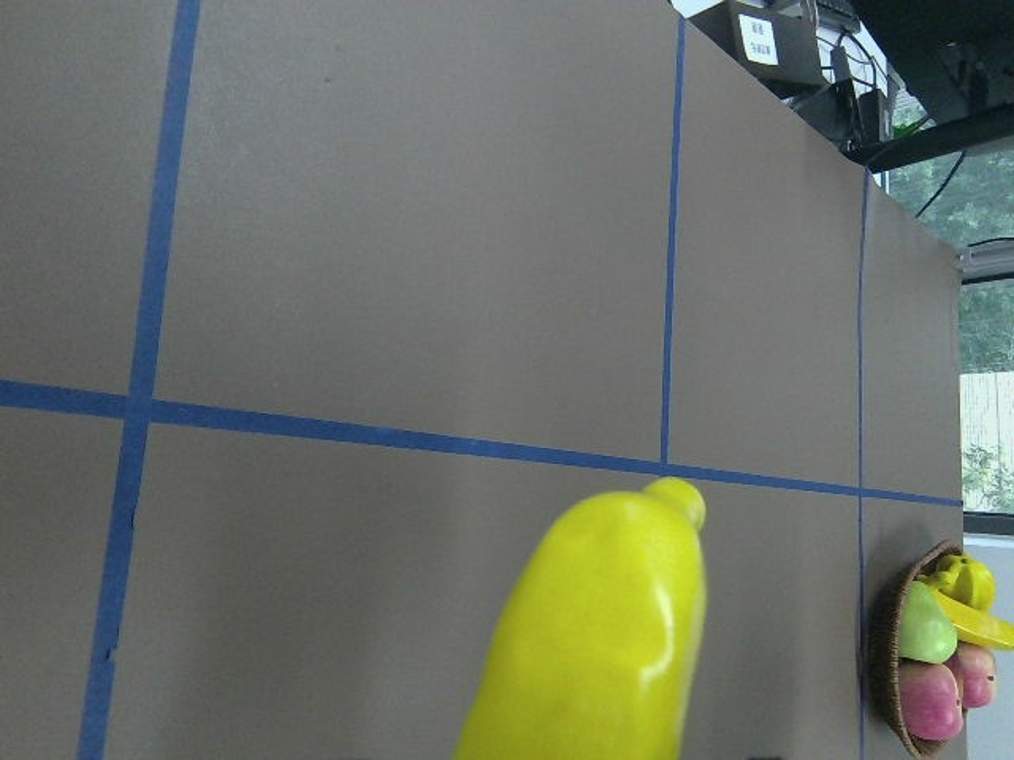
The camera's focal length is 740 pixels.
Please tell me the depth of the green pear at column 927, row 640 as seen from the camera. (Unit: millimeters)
784mm

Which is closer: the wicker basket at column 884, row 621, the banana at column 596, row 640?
the banana

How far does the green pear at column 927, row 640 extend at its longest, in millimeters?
76mm

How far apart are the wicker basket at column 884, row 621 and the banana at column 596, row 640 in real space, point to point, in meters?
0.848m

